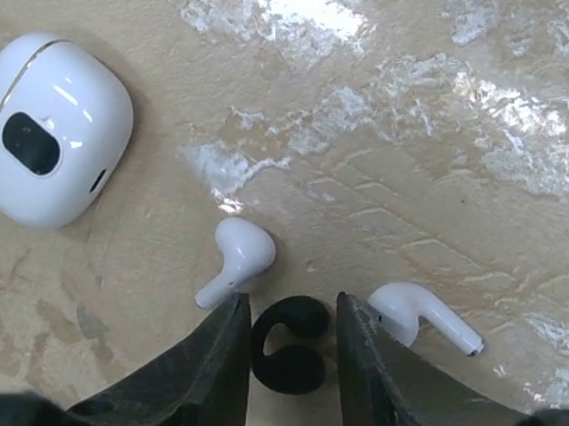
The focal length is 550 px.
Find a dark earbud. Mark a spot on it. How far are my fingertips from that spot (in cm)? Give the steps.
Where the fingertips would meet: pixel (293, 306), depth ≈ 14.9 cm
Dark earbud: pixel (292, 370), depth ≈ 15.8 cm
Ahead = object depth - fingertip depth = 15.8 - 14.9 = 0.9 cm
Right of the fingertips ≈ 0.0 cm
Down from the fingertips ≈ 2.0 cm
Distance = √(ahead² + right² + down²) = √(0.9² + 0.0² + 2.0²) = 2.2 cm
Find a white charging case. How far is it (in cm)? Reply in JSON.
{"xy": [46, 123], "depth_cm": 14.9}
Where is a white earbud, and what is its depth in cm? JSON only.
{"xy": [246, 246], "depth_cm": 15.4}
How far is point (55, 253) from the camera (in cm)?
18.1
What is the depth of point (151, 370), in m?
0.091
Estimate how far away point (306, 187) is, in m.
0.156
